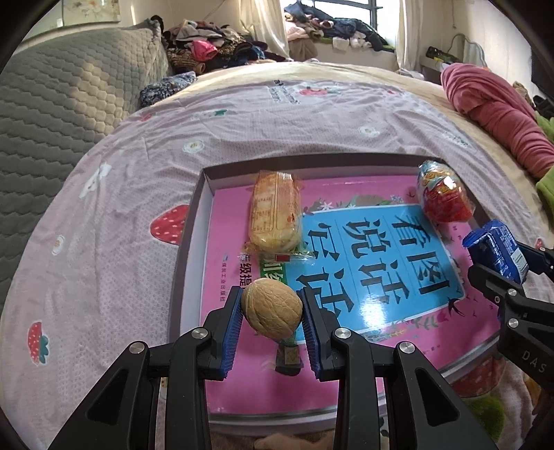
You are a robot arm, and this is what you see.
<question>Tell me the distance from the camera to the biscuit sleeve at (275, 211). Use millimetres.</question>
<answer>about 170mm</answer>
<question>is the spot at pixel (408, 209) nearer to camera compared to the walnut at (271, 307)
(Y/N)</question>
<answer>N</answer>
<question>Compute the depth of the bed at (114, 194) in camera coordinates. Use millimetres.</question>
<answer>about 250mm</answer>
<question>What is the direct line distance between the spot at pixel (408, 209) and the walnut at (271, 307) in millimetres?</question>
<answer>about 183mm</answer>
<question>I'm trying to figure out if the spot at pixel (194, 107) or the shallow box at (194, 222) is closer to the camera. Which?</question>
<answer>the shallow box at (194, 222)</answer>
